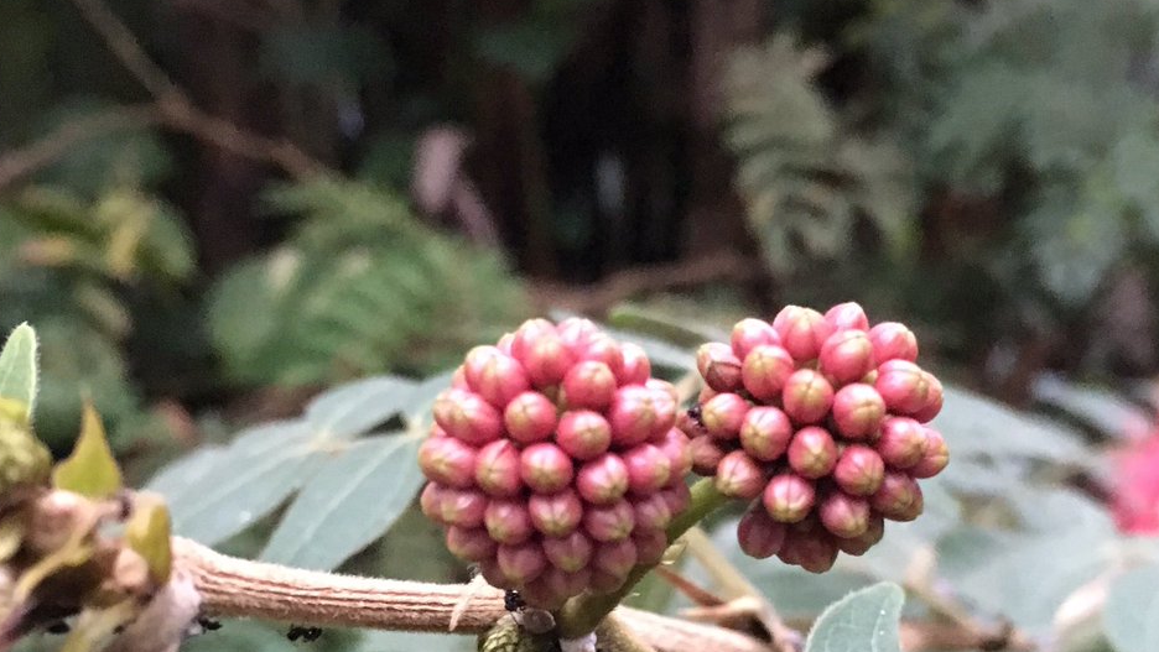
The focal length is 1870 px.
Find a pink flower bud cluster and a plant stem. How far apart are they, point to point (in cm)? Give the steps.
Pink flower bud cluster: at (554, 460), depth ≈ 14.7 cm
Plant stem: at (427, 609), depth ≈ 16.0 cm
Difference across the image ≈ 1.7 cm
Depth difference = 16.0 - 14.7 = 1.3 cm
Total distance = √(difference across the image² + depth difference²) = √(1.7² + 1.3²) = 2.1 cm
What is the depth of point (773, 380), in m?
0.15
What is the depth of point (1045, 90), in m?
0.54
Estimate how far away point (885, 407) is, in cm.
15.5
